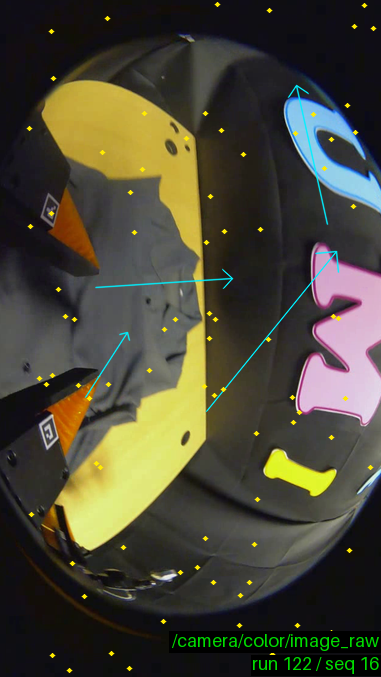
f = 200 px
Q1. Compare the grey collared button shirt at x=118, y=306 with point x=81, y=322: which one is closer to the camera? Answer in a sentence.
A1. It's point x=81, y=322.

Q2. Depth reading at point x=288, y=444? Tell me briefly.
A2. 15.5 in.

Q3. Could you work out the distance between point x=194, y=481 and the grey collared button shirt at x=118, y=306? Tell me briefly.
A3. Just about 30.7 in.

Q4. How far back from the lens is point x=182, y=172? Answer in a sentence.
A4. That's 14.7 in.

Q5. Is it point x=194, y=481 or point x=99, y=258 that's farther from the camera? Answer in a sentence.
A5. I think point x=194, y=481.

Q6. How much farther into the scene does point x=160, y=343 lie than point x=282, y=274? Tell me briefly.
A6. Just about 3.5 in.

